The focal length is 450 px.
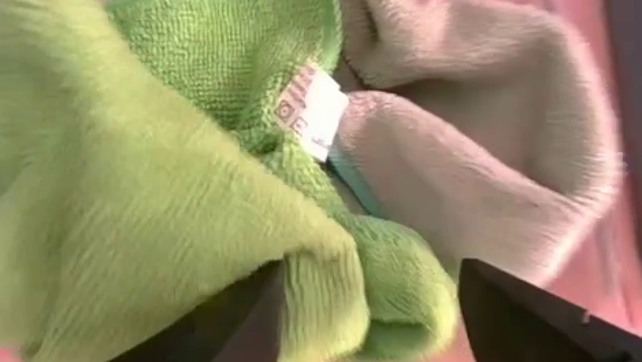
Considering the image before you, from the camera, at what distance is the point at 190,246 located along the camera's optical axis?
10.0 cm

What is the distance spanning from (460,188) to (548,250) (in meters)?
0.028

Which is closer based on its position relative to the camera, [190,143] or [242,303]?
[242,303]

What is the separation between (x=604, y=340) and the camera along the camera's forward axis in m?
0.062

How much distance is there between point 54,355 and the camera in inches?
3.93

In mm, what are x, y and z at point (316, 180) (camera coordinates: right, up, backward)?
(-1, 0, -122)

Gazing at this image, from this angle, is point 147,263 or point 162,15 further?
point 162,15

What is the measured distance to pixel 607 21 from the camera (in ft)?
0.813

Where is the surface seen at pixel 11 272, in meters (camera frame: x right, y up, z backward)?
(-0.069, -0.021, -0.100)

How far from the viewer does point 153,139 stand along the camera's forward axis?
4.03 inches

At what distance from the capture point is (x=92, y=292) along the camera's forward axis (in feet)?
0.322

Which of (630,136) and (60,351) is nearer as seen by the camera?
(60,351)

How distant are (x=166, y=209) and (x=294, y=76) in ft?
0.172

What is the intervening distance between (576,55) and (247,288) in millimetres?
110

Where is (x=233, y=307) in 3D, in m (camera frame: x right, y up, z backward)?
(-0.015, -0.022, -0.078)

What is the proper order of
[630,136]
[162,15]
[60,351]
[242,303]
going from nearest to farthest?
1. [242,303]
2. [60,351]
3. [162,15]
4. [630,136]

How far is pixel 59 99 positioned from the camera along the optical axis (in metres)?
0.102

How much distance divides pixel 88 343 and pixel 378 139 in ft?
0.298

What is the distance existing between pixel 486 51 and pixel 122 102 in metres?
0.103

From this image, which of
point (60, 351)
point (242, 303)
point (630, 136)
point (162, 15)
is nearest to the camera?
point (242, 303)

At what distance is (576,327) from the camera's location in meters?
0.067

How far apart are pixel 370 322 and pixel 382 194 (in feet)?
0.129

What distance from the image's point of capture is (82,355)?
100 mm
